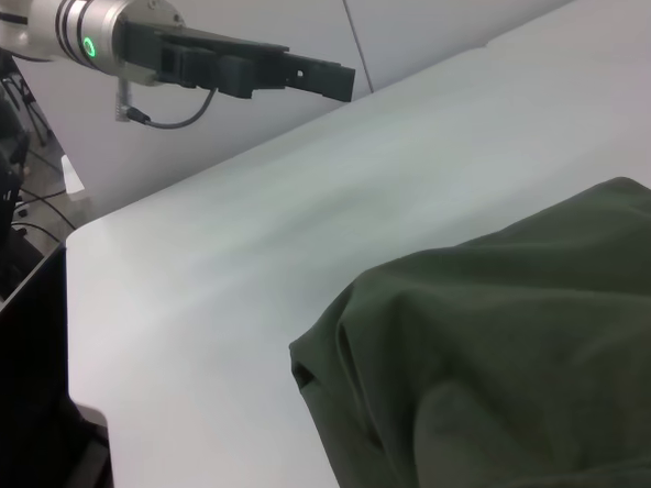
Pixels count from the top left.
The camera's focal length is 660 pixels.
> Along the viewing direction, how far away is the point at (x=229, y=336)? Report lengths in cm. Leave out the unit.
46.9
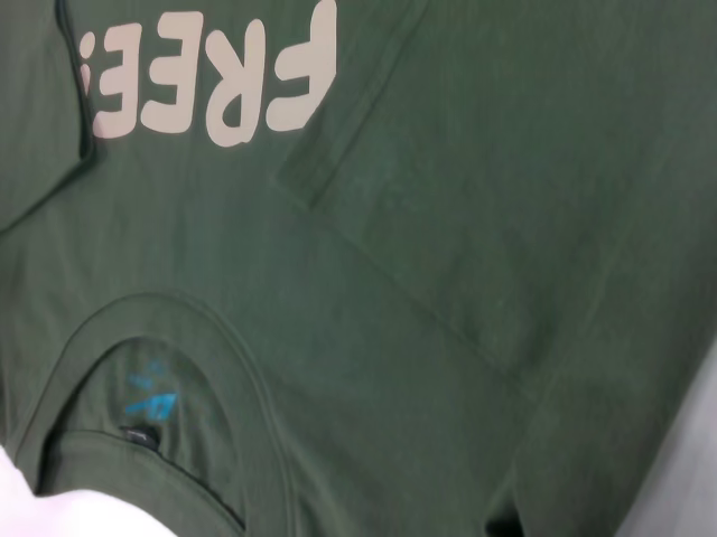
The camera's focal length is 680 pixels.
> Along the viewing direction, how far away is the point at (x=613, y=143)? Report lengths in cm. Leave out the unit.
19.0
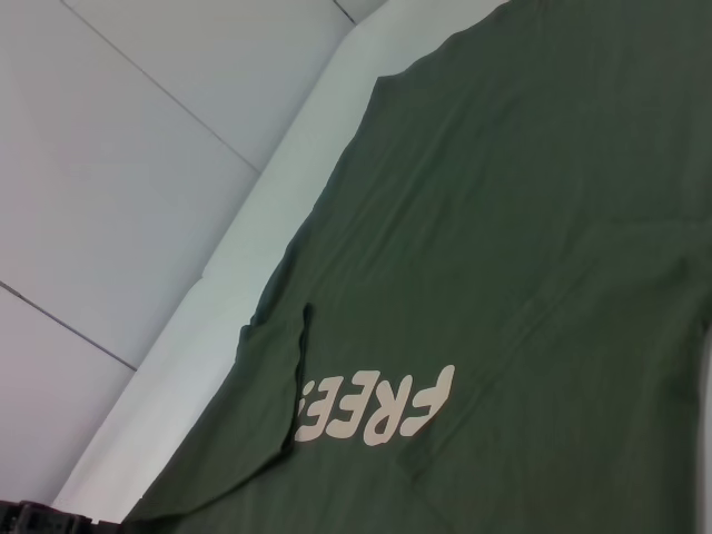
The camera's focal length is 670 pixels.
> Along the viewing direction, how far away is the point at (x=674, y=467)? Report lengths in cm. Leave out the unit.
26.9
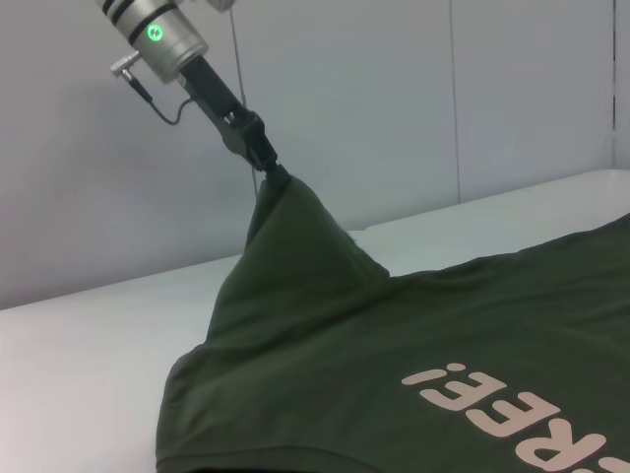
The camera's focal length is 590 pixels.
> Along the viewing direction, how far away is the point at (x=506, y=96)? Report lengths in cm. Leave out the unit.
108.2
